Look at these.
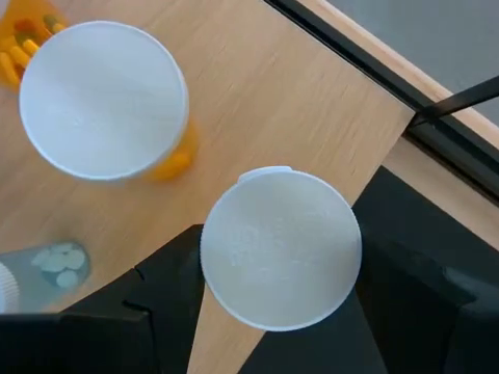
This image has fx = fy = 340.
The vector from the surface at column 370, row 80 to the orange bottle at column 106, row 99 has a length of 5 in.
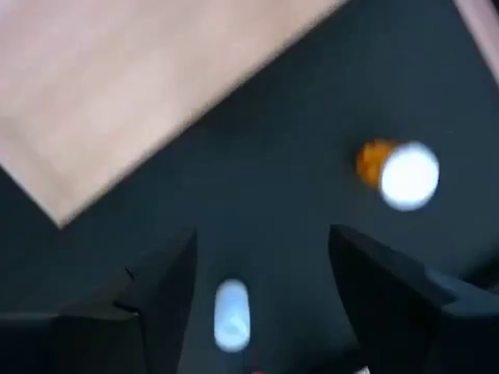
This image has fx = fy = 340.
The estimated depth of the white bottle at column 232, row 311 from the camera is 12 in.
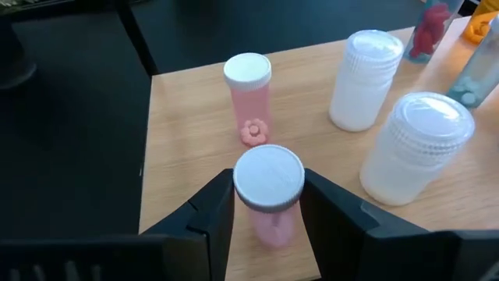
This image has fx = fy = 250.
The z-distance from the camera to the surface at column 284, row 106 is 8 in.
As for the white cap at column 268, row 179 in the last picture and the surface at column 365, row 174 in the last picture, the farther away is the surface at column 365, row 174 in the last picture.
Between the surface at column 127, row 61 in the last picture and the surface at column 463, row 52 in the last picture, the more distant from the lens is the surface at column 127, row 61 in the last picture.
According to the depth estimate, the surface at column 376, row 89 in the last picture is 6 in from the camera.
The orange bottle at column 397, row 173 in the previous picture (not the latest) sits 10 in from the camera.
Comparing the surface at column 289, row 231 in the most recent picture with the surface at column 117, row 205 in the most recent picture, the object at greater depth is the surface at column 117, row 205 in the most recent picture.
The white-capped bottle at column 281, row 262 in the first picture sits 4 in from the camera.
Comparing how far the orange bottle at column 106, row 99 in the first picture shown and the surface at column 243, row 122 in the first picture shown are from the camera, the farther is the surface at column 243, row 122 in the first picture shown.
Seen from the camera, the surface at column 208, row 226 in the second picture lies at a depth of 13 in.
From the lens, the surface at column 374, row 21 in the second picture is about 12 in away.
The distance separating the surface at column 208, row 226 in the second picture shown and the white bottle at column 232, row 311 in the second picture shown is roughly 3 in.
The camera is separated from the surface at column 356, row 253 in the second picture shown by 3 in.
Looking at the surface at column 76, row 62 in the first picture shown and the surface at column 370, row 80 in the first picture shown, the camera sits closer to the surface at column 76, row 62 in the first picture shown.
